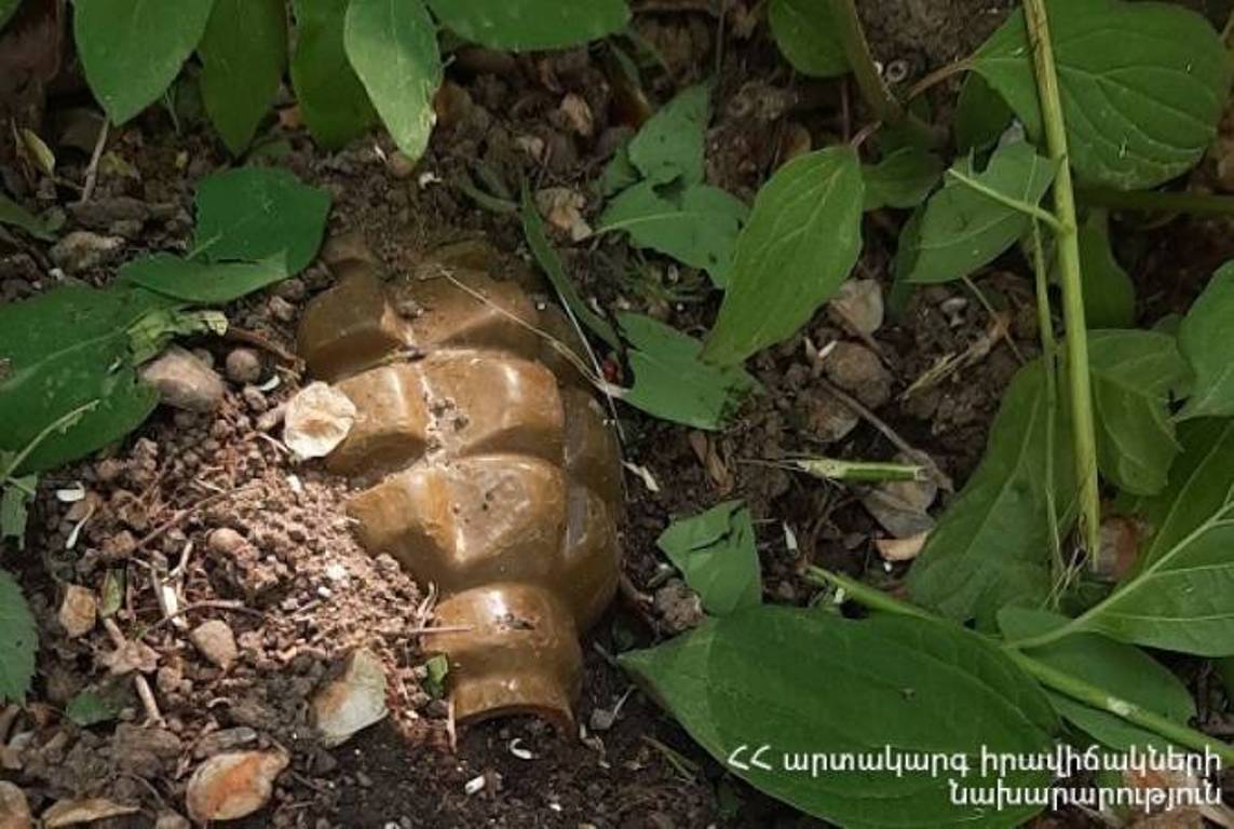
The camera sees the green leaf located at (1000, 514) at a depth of 44.8cm.
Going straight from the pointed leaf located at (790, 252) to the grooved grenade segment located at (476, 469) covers 6.1cm.
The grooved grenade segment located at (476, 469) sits 42.3cm from the camera.
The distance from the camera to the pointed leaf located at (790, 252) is 42.4cm.
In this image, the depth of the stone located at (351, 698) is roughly 40.8cm.
